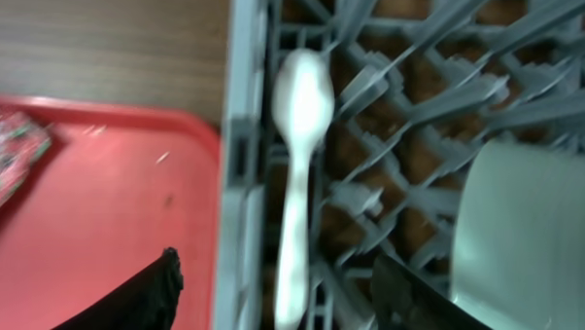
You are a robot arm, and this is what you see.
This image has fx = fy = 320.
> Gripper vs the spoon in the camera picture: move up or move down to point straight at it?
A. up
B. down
A.
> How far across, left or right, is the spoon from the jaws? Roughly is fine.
11 millimetres right
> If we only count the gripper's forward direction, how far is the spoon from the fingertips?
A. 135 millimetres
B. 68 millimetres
B.
